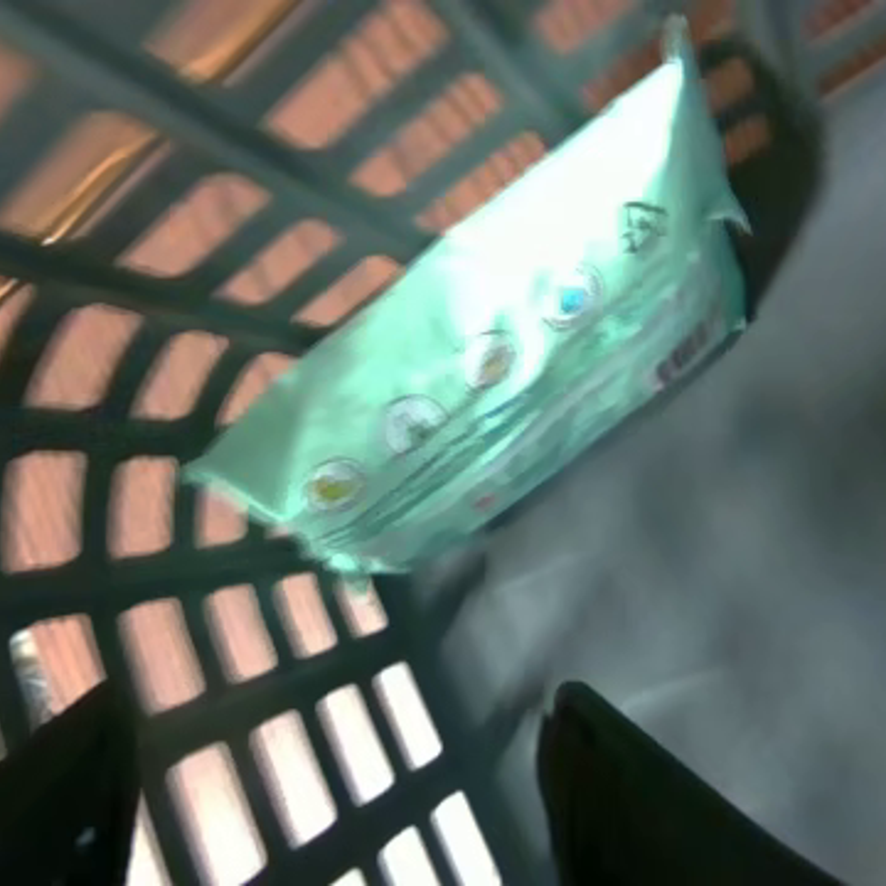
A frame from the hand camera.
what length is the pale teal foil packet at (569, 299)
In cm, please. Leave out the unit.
10.3

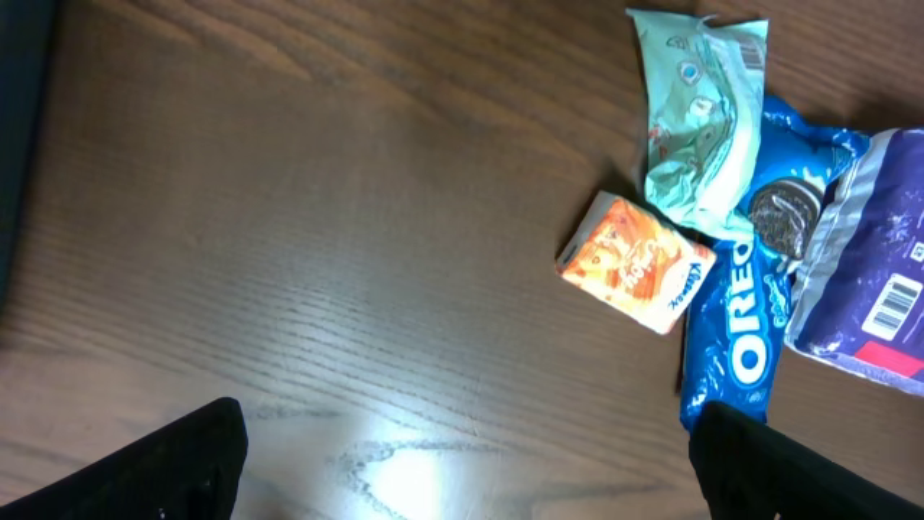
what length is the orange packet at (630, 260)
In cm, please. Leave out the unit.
7.2

